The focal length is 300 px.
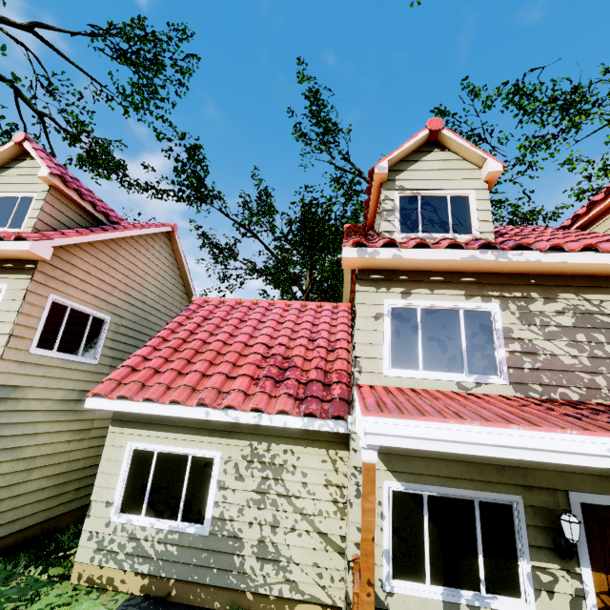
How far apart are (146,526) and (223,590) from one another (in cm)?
181

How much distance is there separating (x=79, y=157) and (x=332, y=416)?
36.9 meters

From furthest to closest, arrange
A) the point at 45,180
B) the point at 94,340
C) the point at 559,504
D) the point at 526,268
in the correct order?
the point at 94,340 → the point at 45,180 → the point at 526,268 → the point at 559,504

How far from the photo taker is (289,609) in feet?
16.8

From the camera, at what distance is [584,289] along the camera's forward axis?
5.36 meters

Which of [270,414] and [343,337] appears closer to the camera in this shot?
[270,414]

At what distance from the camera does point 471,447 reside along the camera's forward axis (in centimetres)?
308

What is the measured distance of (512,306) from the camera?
5391mm

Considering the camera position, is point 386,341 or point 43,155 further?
point 43,155

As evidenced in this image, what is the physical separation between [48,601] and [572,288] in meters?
10.4

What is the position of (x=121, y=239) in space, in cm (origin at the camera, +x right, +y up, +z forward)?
(-562, 200, 934)

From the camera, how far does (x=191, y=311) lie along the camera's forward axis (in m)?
9.42

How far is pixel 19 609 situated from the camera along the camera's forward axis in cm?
489

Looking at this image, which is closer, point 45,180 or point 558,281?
point 558,281

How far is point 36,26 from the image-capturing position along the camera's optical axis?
17547 mm

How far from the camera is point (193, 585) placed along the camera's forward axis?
5.38 m

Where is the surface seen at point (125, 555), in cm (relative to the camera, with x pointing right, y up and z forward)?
(-332, -462, 564)

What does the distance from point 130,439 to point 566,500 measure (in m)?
7.63

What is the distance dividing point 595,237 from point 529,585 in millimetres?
6193

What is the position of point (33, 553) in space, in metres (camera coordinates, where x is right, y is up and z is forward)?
(-5.83, -5.34, 6.55)

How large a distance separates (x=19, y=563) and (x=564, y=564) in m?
9.54

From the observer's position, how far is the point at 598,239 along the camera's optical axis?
5957mm

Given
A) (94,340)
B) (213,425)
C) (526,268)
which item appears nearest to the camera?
(526,268)
